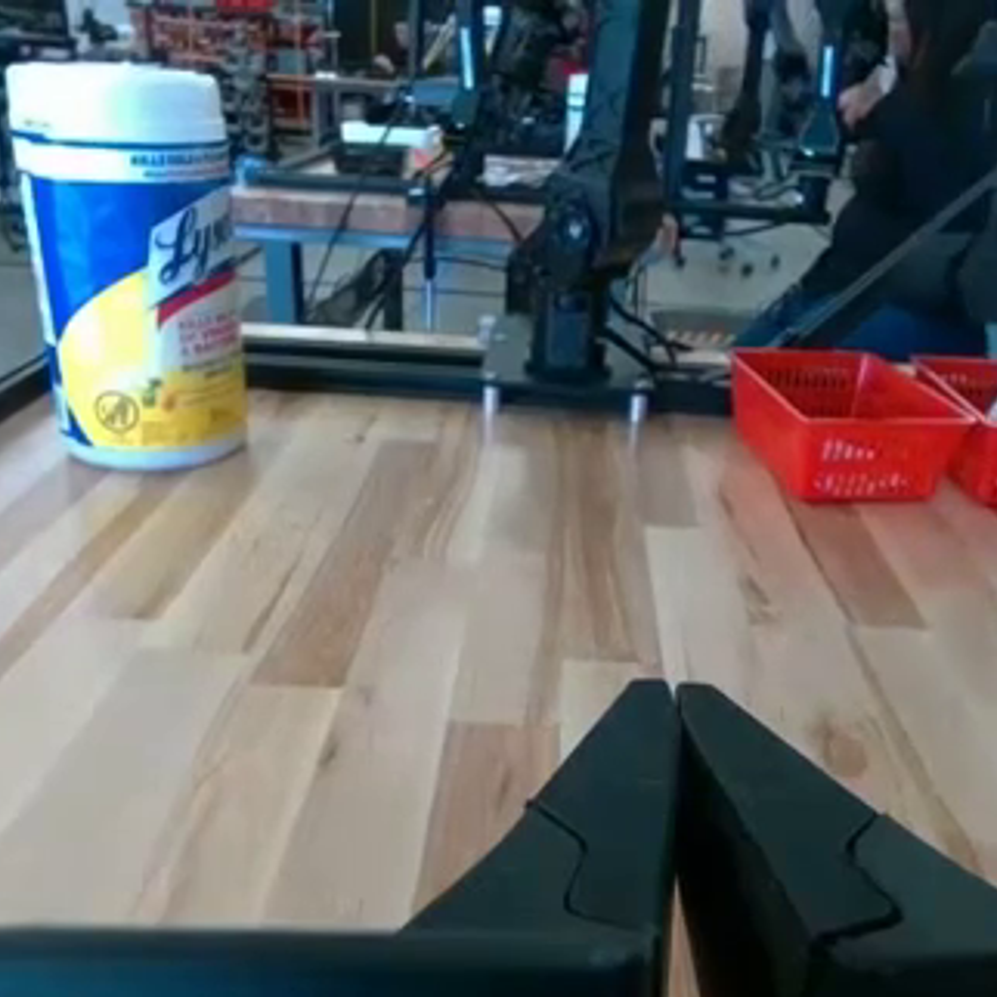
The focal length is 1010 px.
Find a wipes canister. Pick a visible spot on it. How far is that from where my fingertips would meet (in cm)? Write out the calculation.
Where the fingertips would meet: pixel (689, 743), depth ≈ 11.0 cm
Wipes canister: pixel (116, 125), depth ≈ 50.1 cm
Ahead = object depth − fingertip depth = 50.1 − 11.0 = 39.1 cm
Right of the fingertips ≈ -25.2 cm
Down from the fingertips ≈ -24.2 cm
Distance = √(ahead² + right² + down²) = √(39.1² + (-25.2)² + (-24.2)²) = 52.4 cm
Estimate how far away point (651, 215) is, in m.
0.714
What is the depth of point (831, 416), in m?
0.718
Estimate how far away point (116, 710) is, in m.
0.384
